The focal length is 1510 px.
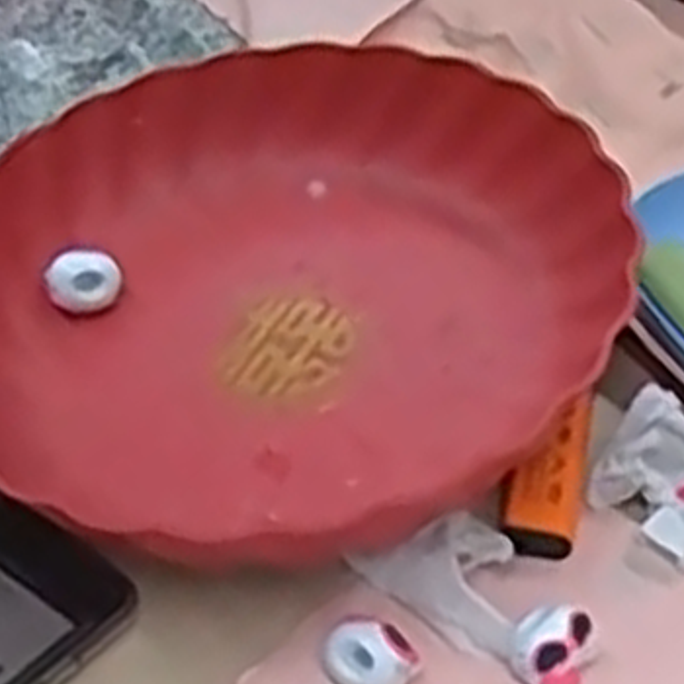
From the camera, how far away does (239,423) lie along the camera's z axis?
1.729 ft

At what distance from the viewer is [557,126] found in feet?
1.823

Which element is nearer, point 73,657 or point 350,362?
point 73,657

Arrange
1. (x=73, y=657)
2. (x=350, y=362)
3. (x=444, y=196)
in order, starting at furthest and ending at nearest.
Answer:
(x=444, y=196)
(x=350, y=362)
(x=73, y=657)

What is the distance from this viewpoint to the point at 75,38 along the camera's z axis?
0.725 metres

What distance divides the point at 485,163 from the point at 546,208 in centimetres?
4.5

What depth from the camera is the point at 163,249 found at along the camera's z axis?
598mm

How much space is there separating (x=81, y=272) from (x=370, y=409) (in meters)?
0.128

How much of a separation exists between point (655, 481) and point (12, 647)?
209 mm

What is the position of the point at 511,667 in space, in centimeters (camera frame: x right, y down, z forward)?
(5.0, 9.5, 44.8)

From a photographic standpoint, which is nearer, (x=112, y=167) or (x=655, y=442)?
(x=655, y=442)

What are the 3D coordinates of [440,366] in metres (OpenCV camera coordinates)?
(0.034, 0.008, 0.520)

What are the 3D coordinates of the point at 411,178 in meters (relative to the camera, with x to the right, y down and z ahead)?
(0.028, -0.066, 0.608)

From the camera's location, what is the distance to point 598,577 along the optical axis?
0.483 metres

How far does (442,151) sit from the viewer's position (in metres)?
0.601

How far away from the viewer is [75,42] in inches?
28.41

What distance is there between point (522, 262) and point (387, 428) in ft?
0.293

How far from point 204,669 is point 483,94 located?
0.825 feet

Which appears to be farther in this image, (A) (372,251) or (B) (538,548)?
(A) (372,251)

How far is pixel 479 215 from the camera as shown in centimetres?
58.4

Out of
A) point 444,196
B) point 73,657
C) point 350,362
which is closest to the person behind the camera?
point 73,657

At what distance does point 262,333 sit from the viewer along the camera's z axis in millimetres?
554

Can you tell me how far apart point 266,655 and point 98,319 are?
0.166m
